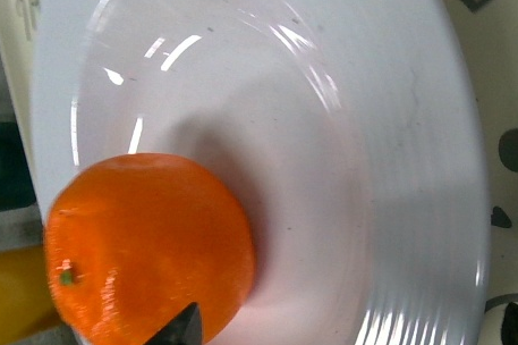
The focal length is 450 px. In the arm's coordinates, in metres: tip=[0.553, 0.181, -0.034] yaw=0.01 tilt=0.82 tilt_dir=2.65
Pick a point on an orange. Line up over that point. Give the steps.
Orange: at (150, 236)
Spot straight below the gripper: (380, 297)
Offset right in the picture ≈ -0.066 m
Offset up in the picture ≈ 0.009 m
Picture right, in the arm's axes = (cos(yaw), sin(yaw)) = (cos(0.01), sin(0.01)) = (1.000, 0.010)
Picture up, in the arm's axes = (-sin(yaw), cos(yaw)) = (-0.010, 1.000)
Move = offset right × picture right + offset up × picture up = -0.066 × (1.000, 0.010) + 0.009 × (-0.010, 1.000) = (-0.066, 0.008) m
Goal = tip + move = (0.553, 0.181) + (-0.066, 0.008) = (0.487, 0.189) m
Distance to move = √((-0.066)² + 0.008²) = 0.066 m
Lined up to begin with (within 0.02 m)? 0.066 ≥ 0.02, so no
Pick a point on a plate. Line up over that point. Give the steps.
Plate: at (294, 65)
Spot straight below the gripper: (380, 297)
Offset right in the picture ≈ -0.047 m
Offset up in the picture ≈ 0.061 m
Picture right, in the arm's axes = (cos(yaw), sin(yaw)) = (cos(0.01), sin(0.01)) = (1.000, 0.010)
Picture up, in the arm's axes = (-sin(yaw), cos(yaw)) = (-0.010, 1.000)
Move = offset right × picture right + offset up × picture up = -0.047 × (1.000, 0.010) + 0.061 × (-0.010, 1.000) = (-0.048, 0.061) m
Goal = tip + move = (0.553, 0.181) + (-0.048, 0.061) = (0.505, 0.242) m
Distance to move = √((-0.048)² + 0.061²) = 0.078 m
Lined up to begin with (within 0.02 m)? 0.078 ≥ 0.02, so no
